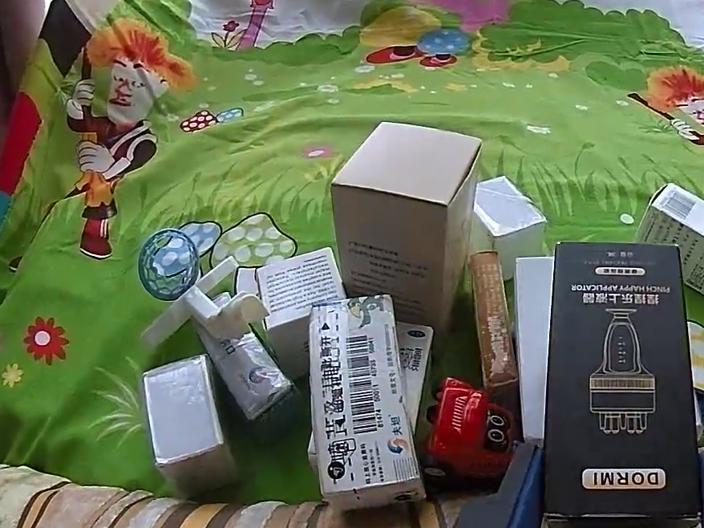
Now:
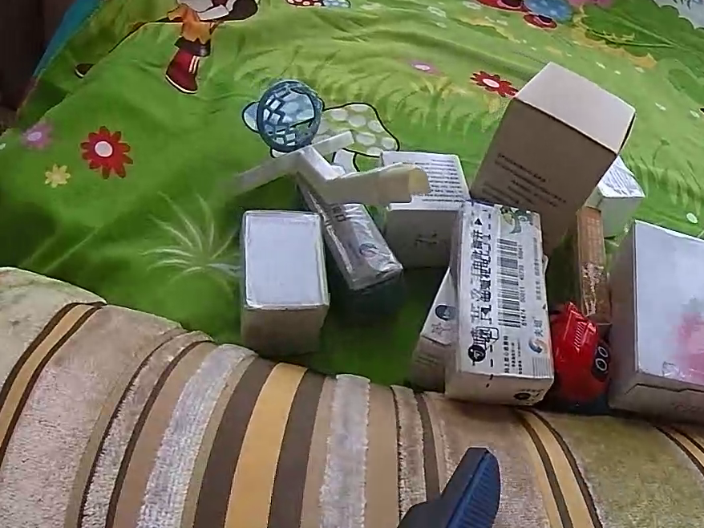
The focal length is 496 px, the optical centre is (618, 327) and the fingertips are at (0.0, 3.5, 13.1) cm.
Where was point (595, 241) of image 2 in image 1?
[493, 289]
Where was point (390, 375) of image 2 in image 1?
[304, 492]
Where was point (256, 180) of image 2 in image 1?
[160, 333]
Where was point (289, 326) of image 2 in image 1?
[203, 469]
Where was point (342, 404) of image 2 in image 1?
out of view
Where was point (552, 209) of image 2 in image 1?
[419, 279]
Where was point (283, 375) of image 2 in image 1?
[194, 523]
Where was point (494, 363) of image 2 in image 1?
[355, 476]
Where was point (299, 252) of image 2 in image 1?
[191, 399]
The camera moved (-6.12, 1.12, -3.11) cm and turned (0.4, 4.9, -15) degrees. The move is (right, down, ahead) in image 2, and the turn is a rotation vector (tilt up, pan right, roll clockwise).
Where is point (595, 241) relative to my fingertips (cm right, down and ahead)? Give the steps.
In image 1: (493, 289)
Lens distortion: small
With the camera's turn undone = (493, 289) rotated by (-0.4, -4.9, 15) degrees = (462, 254)
Disparity in x = 462 - 595 = -133 px
Pixels from centre = 462 - 618 = -156 px
Depth = (focal length * move right - pixels from centre * move ahead) / disparity = (496 * (-6.12) - (-156) * (-3.11)) / (-133) = (-3035.52 - 485.16) / (-133) = -3520.68 / (-133) = 26.5 cm
Right of the camera = (x - centre x) * depth / focal length = (595 - 618) * 26.5 / 496 = -1.2 cm
Down from the camera = (y - centre y) * depth / focal length = (241 - 327) * 26.5 / 496 = -4.6 cm
Offset = (right, down, depth) - fingertips = (-1.2, -4.6, 26.5) - (0.0, 3.5, 13.1) = (-1.2, -8.1, 13.4) cm
Would the fingertips close on that exact spot? no
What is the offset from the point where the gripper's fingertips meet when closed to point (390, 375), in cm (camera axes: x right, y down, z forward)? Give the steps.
In image 1: (304, 492)
Lens distortion: too large to triangulate
Estimated depth ≈ 19.3 cm
Right of the camera ≈ -9.7 cm
Down from the camera ≈ 2.0 cm
Offset = (right, down, depth) - fingertips = (-9.7, 2.0, 19.3) - (0.0, 3.5, 13.1) = (-9.7, -1.5, 6.2) cm
Would the fingertips close on that exact spot? no
